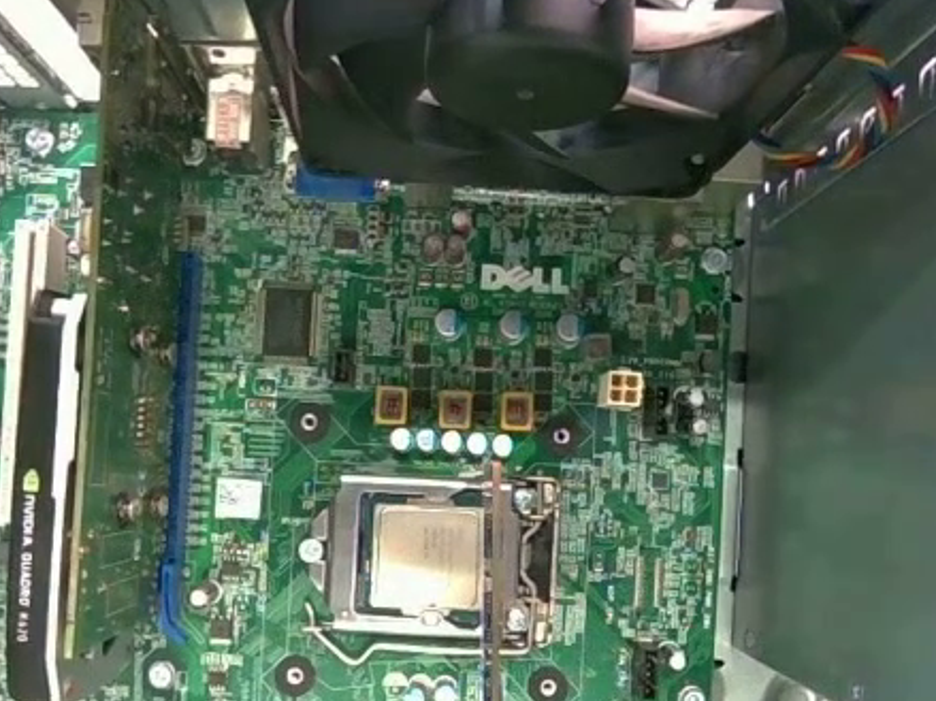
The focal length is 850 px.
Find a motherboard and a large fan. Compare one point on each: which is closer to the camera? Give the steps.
Motherboard: at (282, 448), depth ≈ 25.2 cm
Large fan: at (595, 69), depth ≈ 14.8 cm
Compare the depths: 14.8 < 25.2
Closer: large fan
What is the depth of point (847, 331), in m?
0.203
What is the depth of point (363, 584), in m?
0.247
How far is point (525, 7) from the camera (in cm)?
13.8
